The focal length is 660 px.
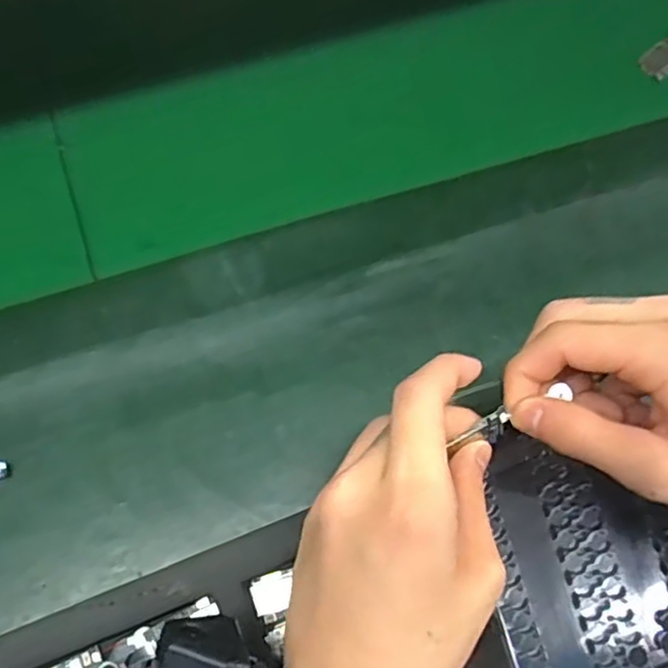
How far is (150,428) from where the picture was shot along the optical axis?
0.368 meters

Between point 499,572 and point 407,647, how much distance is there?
0.049 meters

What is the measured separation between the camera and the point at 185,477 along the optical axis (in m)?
0.358

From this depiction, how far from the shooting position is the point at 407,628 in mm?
216

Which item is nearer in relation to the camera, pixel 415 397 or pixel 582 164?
pixel 415 397

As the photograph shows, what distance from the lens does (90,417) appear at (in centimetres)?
36.8

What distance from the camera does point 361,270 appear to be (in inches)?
15.79

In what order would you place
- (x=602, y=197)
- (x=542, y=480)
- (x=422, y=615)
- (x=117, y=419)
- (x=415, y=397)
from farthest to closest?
(x=602, y=197) > (x=117, y=419) > (x=542, y=480) > (x=415, y=397) > (x=422, y=615)

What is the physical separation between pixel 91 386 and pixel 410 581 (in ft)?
0.768

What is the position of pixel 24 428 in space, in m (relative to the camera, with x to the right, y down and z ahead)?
(-0.174, 0.054, 0.365)

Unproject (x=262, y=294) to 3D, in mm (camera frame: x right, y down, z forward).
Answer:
(-43, -21, 397)

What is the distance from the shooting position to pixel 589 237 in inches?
16.80

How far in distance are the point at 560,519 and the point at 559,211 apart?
0.661 feet

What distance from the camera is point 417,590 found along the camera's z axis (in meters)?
0.217

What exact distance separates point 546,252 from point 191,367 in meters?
0.229

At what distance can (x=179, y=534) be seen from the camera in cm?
34.6

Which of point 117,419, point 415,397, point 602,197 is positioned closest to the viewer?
point 415,397

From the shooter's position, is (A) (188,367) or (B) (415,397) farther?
(A) (188,367)

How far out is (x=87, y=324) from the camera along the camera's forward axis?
0.384 meters

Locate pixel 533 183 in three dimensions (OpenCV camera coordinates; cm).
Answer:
(12.5, -9.2, 43.2)

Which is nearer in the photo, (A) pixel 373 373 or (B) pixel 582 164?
(A) pixel 373 373

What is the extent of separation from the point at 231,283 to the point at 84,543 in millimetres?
168

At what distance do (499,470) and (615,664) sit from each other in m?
0.110
